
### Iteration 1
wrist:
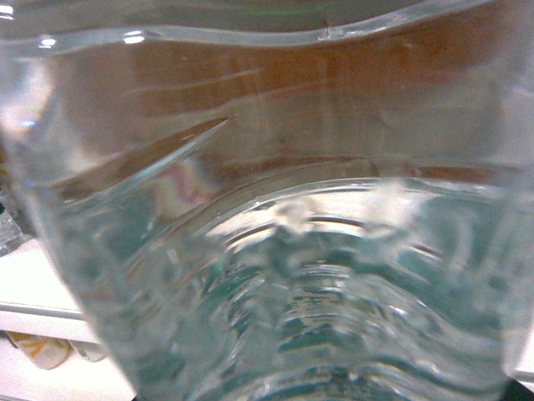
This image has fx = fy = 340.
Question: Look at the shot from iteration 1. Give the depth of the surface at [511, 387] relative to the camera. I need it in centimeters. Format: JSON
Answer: {"answer_cm": 8}

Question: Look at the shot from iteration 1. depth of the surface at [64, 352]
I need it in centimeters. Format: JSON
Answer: {"answer_cm": 66}


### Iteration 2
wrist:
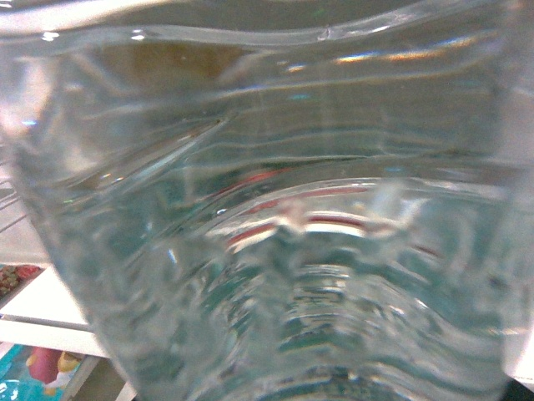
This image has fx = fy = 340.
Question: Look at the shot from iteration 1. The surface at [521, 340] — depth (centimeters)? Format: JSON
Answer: {"answer_cm": 20}

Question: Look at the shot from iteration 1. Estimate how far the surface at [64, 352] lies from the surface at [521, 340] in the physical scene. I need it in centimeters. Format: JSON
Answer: {"answer_cm": 75}

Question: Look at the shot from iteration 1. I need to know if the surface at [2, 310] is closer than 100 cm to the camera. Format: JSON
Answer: {"answer": true}

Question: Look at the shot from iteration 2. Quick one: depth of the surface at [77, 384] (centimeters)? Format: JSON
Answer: {"answer_cm": 57}

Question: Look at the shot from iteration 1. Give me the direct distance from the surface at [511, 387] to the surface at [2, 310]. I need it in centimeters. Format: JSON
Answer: {"answer_cm": 54}

